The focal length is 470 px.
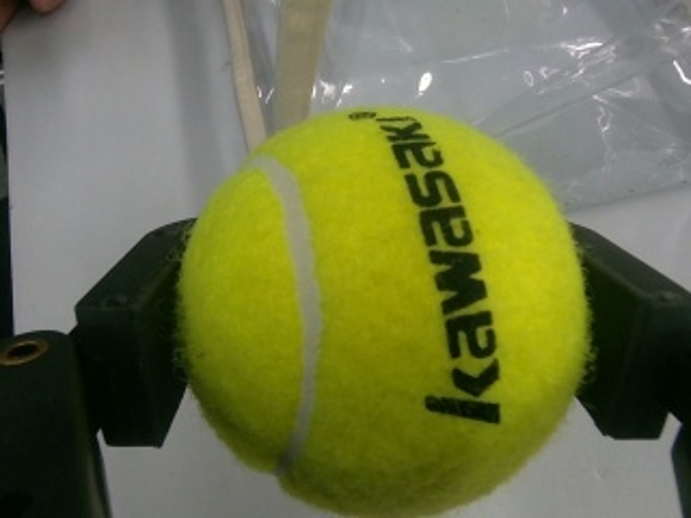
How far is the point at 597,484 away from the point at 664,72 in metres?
0.210

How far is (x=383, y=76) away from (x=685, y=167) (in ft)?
0.524

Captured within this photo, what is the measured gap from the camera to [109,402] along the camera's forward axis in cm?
7.5

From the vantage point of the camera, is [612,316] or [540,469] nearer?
[612,316]

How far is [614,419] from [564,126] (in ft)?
0.665

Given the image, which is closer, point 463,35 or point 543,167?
point 543,167

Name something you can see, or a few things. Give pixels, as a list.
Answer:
- yellow tennis ball [383,314]

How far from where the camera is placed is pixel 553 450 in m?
0.201

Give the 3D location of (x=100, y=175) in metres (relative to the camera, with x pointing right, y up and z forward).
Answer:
(-0.134, 0.046, 0.252)

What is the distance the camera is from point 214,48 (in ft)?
0.896

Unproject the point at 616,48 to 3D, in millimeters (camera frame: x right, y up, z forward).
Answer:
(147, 114, 257)

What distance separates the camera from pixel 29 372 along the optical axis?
0.064 meters

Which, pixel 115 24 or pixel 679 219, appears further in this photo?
pixel 115 24

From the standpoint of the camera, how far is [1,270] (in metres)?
0.349

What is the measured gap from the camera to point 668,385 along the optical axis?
77mm

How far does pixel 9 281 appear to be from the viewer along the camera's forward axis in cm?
34.5

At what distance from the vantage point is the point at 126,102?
10.44 inches

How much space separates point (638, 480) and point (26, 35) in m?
0.404
